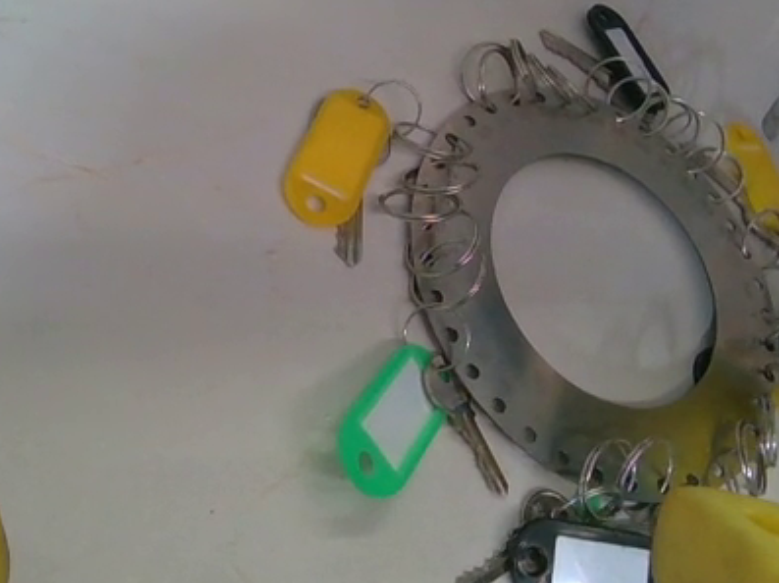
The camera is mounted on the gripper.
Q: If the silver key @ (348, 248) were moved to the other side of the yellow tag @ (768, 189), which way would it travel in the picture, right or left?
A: right
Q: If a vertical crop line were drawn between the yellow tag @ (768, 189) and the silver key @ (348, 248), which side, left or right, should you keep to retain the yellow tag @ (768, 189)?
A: right
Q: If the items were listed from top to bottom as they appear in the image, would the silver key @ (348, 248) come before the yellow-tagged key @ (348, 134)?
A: no
